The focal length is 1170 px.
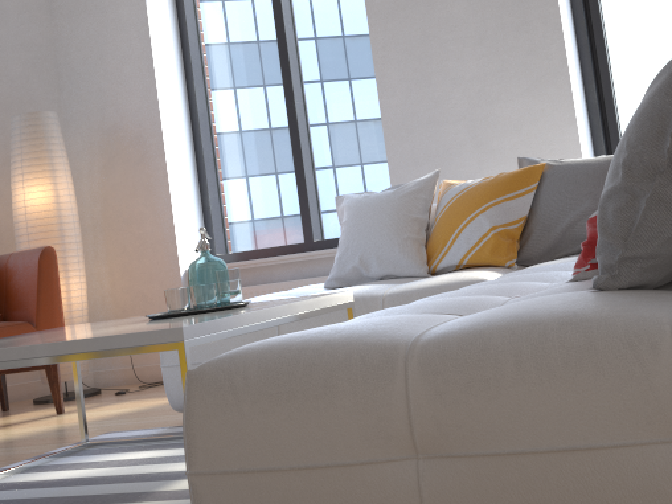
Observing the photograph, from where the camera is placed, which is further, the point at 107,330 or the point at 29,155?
the point at 29,155

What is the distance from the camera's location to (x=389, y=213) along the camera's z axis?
191 inches

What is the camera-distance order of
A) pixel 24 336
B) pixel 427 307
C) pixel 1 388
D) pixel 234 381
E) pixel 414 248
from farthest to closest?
1. pixel 1 388
2. pixel 414 248
3. pixel 24 336
4. pixel 427 307
5. pixel 234 381

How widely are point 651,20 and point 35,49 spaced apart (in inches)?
137

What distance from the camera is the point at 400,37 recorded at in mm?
6003

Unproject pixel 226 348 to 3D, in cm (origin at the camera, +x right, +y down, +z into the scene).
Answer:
(-40, 36, 439)

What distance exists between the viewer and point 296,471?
191 cm

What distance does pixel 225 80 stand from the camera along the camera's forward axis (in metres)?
6.92

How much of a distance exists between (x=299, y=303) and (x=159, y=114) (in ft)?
11.2

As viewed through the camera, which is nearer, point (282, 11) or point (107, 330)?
point (107, 330)

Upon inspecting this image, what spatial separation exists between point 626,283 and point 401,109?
4087 mm

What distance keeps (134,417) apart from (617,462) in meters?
3.58

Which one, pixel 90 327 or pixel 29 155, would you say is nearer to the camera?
pixel 90 327

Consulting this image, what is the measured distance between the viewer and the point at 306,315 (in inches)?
135

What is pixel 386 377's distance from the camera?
6.12 feet

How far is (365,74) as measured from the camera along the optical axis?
21.6 feet

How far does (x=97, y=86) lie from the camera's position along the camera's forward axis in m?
6.72

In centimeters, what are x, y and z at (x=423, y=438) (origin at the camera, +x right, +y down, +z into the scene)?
(14, 29, 184)

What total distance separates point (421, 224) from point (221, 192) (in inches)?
93.6

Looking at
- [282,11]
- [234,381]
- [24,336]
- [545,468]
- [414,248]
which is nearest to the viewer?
[545,468]

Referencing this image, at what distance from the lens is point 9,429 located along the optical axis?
207 inches

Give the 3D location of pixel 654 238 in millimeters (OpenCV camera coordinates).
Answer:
(546, -23, 2017)

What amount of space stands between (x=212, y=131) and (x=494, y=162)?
1.91m
